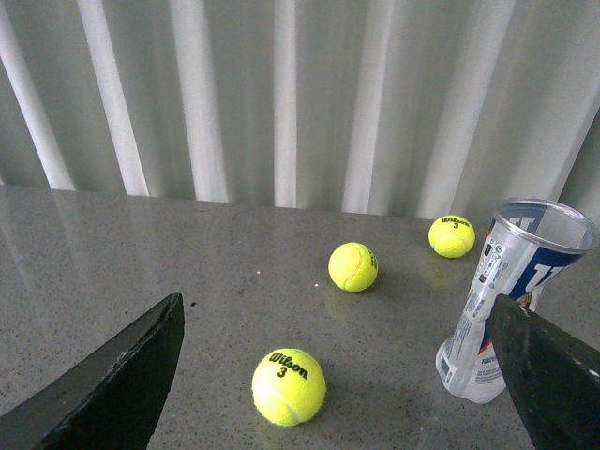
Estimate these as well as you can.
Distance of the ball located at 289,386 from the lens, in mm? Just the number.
325
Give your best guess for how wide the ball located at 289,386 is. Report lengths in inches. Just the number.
2.7
